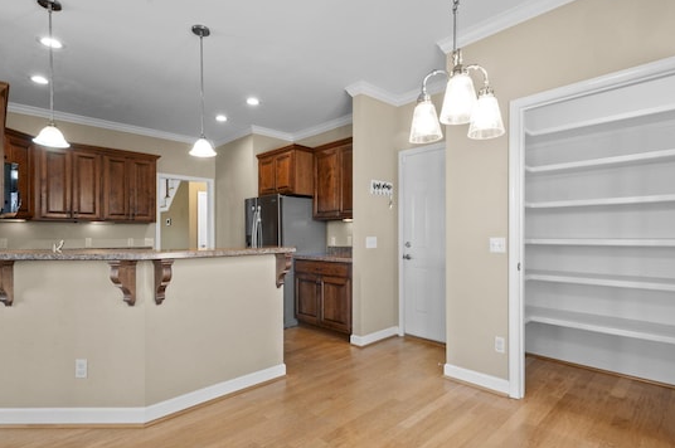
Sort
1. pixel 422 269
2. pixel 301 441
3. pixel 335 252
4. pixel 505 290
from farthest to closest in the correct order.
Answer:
pixel 335 252 > pixel 422 269 > pixel 505 290 > pixel 301 441

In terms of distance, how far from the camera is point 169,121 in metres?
5.21

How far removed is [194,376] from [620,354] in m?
3.42

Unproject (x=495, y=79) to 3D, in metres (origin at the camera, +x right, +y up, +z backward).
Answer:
(1.20, 1.10, -2.89)

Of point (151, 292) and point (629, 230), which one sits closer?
point (151, 292)

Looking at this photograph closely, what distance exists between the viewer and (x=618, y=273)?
3102 millimetres

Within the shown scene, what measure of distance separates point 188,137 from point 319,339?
3.86 meters

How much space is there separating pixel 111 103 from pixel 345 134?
2910 mm

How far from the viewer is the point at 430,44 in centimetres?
324

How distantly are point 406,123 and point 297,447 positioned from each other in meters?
3.56

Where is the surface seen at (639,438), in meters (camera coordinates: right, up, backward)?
(1.76, -1.25, -2.16)

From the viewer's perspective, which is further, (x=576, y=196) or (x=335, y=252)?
(x=335, y=252)

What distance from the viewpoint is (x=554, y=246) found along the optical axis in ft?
11.4

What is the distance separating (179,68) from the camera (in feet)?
11.9

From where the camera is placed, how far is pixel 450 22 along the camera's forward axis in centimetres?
287

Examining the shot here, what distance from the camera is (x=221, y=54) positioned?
3.39m

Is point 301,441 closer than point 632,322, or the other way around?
point 301,441

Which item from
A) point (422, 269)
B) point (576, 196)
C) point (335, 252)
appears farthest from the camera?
point (335, 252)

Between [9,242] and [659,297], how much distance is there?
671 centimetres

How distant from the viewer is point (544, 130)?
3021 mm

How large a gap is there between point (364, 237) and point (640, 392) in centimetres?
263

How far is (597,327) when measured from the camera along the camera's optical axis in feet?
9.05

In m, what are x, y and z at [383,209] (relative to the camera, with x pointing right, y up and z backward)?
(0.53, 0.16, -4.35)
